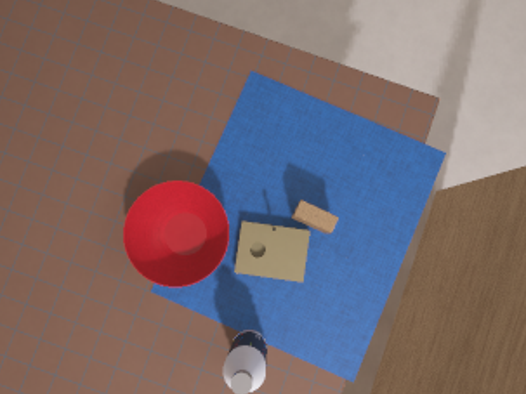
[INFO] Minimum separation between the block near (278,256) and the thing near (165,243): 3 cm
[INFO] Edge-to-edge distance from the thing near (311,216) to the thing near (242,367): 21 cm
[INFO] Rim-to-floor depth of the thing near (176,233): 7 cm
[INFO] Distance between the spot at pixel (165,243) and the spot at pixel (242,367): 28 cm
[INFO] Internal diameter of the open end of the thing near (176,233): 17 cm
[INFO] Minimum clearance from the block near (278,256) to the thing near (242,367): 10 cm
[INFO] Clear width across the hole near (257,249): 3 cm
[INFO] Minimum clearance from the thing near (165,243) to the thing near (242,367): 12 cm
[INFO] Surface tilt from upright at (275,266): 90 degrees
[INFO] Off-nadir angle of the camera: 6 degrees
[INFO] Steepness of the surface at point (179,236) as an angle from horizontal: 0 degrees
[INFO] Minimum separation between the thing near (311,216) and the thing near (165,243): 11 cm
